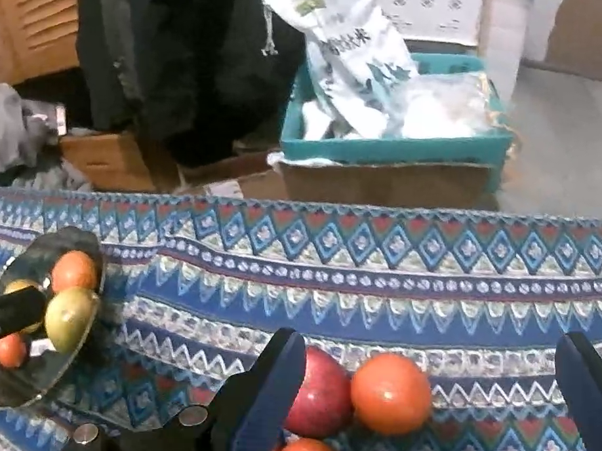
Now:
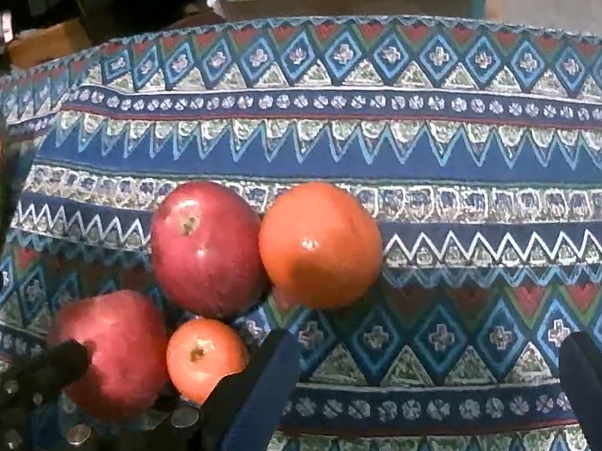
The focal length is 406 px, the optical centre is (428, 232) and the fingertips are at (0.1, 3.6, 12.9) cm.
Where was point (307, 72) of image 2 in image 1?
[369, 257]
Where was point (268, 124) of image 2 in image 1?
[341, 297]
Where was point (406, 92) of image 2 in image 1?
[444, 277]
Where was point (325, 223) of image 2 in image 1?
[399, 383]
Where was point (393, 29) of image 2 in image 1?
[434, 225]
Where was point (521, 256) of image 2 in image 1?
[526, 399]
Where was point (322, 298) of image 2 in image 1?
[395, 429]
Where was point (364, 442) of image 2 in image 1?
out of view
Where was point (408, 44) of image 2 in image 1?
[445, 238]
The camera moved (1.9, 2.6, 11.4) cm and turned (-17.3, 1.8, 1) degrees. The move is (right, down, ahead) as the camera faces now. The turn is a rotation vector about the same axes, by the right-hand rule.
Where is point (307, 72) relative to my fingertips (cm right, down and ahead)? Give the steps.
In image 1: (369, 257)
Lens distortion: too large to triangulate
Estimated depth ≈ 28.2 cm
Right of the camera ≈ -9.2 cm
Down from the camera ≈ -12.2 cm
Offset = (right, down, depth) - fingertips = (-9.2, -12.2, 28.2) - (0.1, 3.6, 12.9) = (-9.3, -15.8, 15.3) cm
Would closing now pinch that exact spot? no
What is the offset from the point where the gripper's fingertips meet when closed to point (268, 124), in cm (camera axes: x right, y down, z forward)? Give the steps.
In image 1: (341, 297)
Lens distortion: too large to triangulate
Estimated depth ≈ 26.9 cm
Right of the camera ≈ -11.6 cm
Down from the camera ≈ -7.8 cm
Offset = (right, down, depth) - fingertips = (-11.6, -7.8, 26.9) - (0.1, 3.6, 12.9) = (-11.7, -11.4, 14.0) cm
Would closing now pinch that exact spot? no
